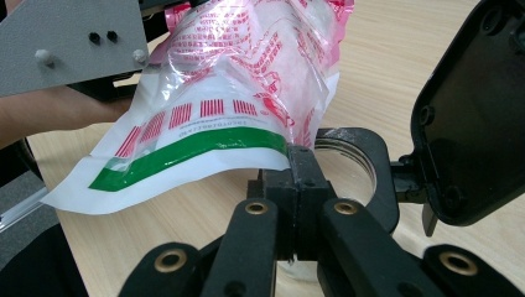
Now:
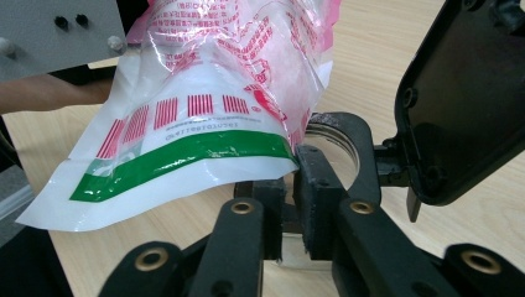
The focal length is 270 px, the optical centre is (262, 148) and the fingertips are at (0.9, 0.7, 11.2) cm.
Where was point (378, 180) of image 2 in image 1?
[395, 196]
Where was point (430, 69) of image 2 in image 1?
[447, 89]
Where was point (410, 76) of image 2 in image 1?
[426, 94]
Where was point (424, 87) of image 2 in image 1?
[441, 105]
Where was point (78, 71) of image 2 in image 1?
[105, 88]
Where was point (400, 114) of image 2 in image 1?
[416, 131]
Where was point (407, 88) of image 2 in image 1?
[424, 106]
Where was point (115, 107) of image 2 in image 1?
[135, 115]
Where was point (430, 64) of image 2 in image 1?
[447, 84]
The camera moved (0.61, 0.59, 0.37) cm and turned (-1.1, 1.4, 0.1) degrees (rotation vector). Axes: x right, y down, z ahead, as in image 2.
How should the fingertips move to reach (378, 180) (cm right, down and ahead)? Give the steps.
Match in image 1: (395, 196)
Lens distortion: small, but there's too little parallax to triangulate reliably
Depth by eye ~ 13.2 cm
Right of the camera = (x - centre x) * depth / focal length = (378 - 262) * 13.2 / 270 = 5.7 cm
Down from the camera = (y - centre y) * depth / focal length = (180 - 148) * 13.2 / 270 = 1.6 cm
Offset = (right, down, depth) - fingertips = (5.7, 1.6, 13.2) - (0.9, 0.7, 11.2) = (4.8, 0.9, 2.0) cm
Between the fingers? no
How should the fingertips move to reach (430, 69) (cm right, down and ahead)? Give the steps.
Match in image 1: (447, 89)
Lens distortion: small
Corrected for the turn = (447, 89) rotated by (1.1, -1.4, -0.1) degrees = (438, 84)
Parallax in y = 84 - 69 = 15 px
Pixels from centre = 84 - 148 = -64 px
Depth = (focal length * move down - pixels from centre * move ahead) / parallax = (270 * 0.59 - (-64) * 0.37) / 15 = (159.3 - (-23.68)) / 15 = 182.98 / 15 = 12.2 cm
Right of the camera = (x - centre x) * depth / focal length = (430 - 262) * 12.2 / 270 = 7.6 cm
Down from the camera = (y - centre y) * depth / focal length = (69 - 148) * 12.2 / 270 = -3.6 cm
Offset = (right, down, depth) - fingertips = (7.6, -3.6, 12.2) - (0.9, 0.7, 11.2) = (6.7, -4.3, 1.0) cm
Between the fingers? no
